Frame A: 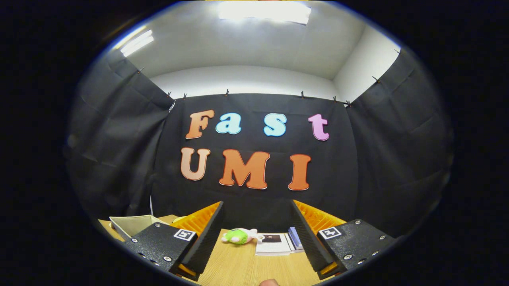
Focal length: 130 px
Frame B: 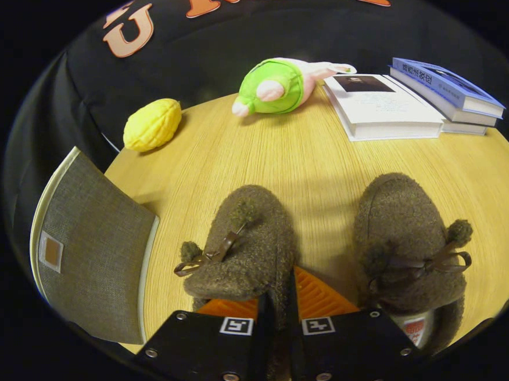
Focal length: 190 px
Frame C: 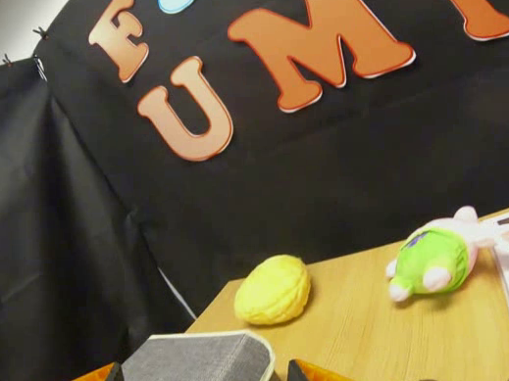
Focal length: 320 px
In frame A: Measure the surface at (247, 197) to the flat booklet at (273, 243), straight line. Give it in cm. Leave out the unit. 43.3
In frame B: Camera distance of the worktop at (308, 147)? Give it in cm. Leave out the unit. 26.4
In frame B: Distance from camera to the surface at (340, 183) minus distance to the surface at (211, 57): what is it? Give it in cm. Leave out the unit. -25.5
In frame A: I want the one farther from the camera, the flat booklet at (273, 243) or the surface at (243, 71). surface at (243, 71)
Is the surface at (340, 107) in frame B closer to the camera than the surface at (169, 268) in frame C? yes
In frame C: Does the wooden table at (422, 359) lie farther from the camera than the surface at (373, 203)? no
